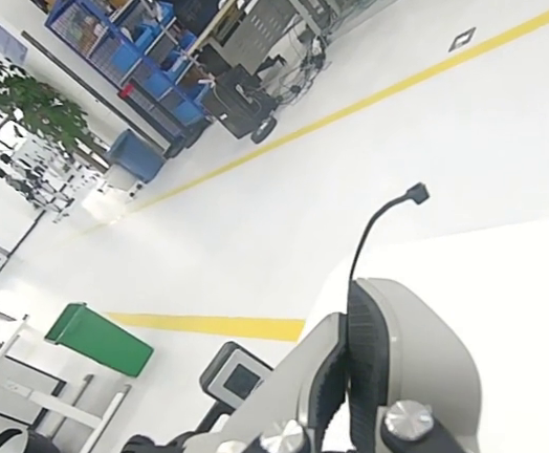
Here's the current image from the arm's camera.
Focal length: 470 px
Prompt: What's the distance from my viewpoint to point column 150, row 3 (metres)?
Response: 4.98

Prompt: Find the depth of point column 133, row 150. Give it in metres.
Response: 5.65

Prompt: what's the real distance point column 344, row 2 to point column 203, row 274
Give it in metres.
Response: 2.64

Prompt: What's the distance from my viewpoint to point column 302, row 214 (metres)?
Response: 2.46

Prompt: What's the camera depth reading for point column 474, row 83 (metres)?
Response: 2.04

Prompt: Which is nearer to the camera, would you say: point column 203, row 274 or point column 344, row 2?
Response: point column 203, row 274

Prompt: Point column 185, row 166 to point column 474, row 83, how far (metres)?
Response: 3.40

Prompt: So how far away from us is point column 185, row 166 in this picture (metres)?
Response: 4.98

